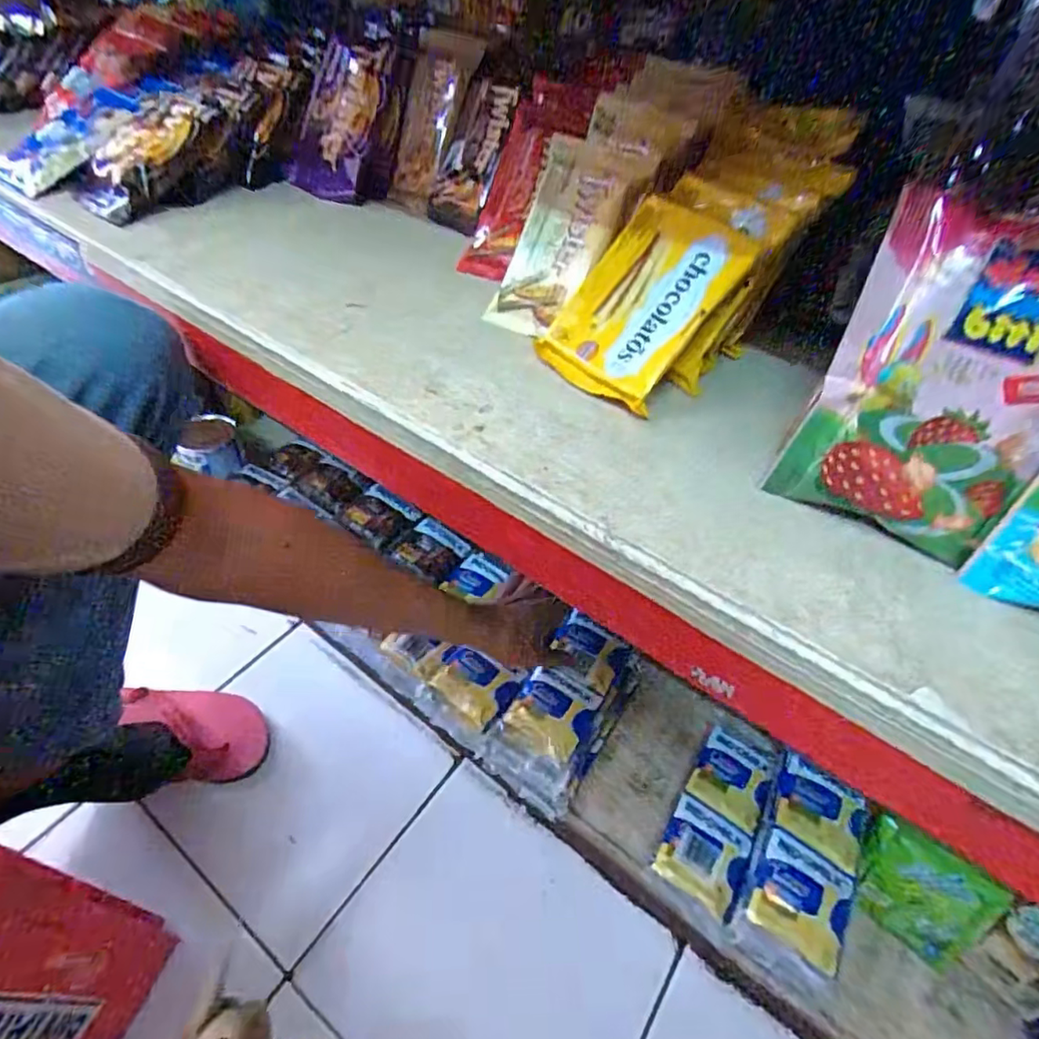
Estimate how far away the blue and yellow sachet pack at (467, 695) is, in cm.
61.7
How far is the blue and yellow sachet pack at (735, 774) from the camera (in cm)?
59.8
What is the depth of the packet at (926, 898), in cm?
53.1
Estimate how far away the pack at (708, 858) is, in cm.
54.6
